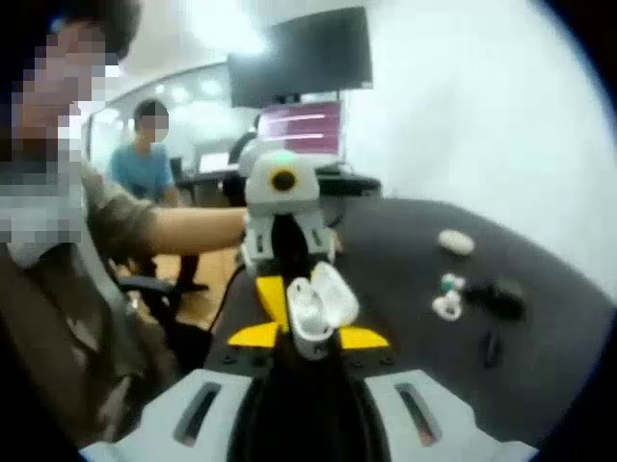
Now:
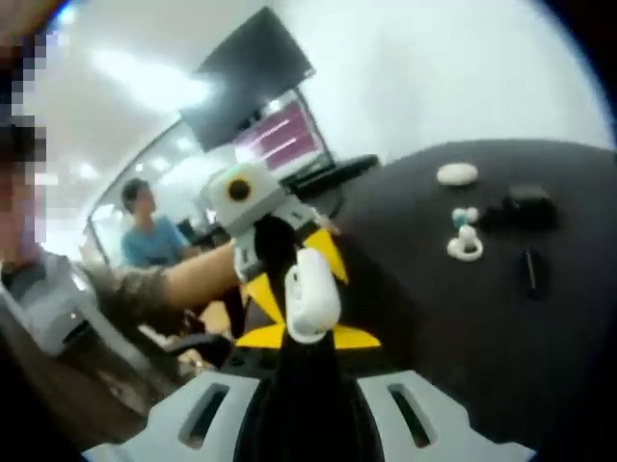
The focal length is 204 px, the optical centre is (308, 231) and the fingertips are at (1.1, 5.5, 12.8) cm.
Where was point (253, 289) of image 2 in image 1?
[264, 283]
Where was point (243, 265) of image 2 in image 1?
[257, 253]
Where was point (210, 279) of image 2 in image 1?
[201, 239]
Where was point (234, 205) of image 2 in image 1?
[271, 191]
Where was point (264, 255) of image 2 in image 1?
[279, 254]
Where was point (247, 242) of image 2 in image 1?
[263, 229]
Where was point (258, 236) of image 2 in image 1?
[275, 229]
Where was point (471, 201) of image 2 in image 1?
[461, 272]
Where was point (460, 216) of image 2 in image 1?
[450, 281]
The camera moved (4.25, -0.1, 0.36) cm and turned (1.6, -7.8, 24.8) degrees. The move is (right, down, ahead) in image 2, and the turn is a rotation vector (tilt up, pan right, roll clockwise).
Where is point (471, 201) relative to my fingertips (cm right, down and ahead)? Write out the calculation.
In image 1: (461, 272)
Lens distortion: too large to triangulate
Depth ~ 17.2 cm
Right of the camera ~ 18.2 cm
Down from the camera ~ -3.3 cm
From the fingertips = (right, down, depth) - fingertips = (18.2, -3.3, 17.2) - (1.1, 5.5, 12.8) = (17.1, -8.8, 4.4) cm
If I closed now, would that point be between the fingertips? no
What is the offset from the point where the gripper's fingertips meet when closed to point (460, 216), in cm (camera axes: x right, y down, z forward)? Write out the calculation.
In image 1: (450, 281)
Lens distortion: too large to triangulate
Depth ~ 14.3 cm
Right of the camera ~ 13.3 cm
Down from the camera ~ -1.3 cm
From the fingertips = (right, down, depth) - fingertips = (13.3, -1.3, 14.3) - (1.1, 5.5, 12.8) = (12.2, -6.8, 1.5) cm
If I closed now, would that point be between the fingertips? no
